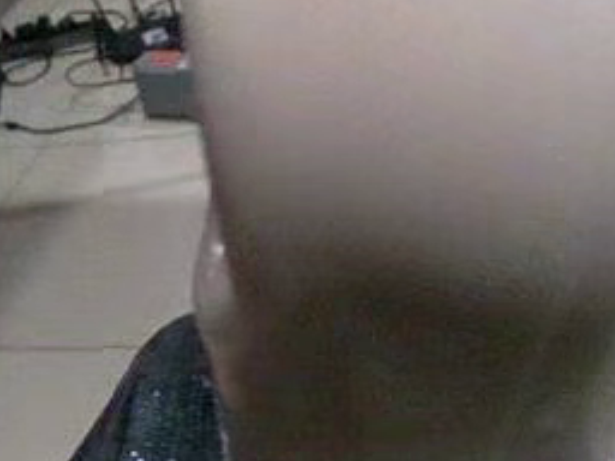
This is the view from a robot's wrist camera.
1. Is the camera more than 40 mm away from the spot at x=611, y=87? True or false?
True
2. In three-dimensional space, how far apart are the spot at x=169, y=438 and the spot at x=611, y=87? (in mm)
About 34 mm
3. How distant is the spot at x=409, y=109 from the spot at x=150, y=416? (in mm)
About 27 mm
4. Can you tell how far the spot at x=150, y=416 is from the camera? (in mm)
About 65 mm
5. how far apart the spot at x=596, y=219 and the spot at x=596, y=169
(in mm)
About 3 mm
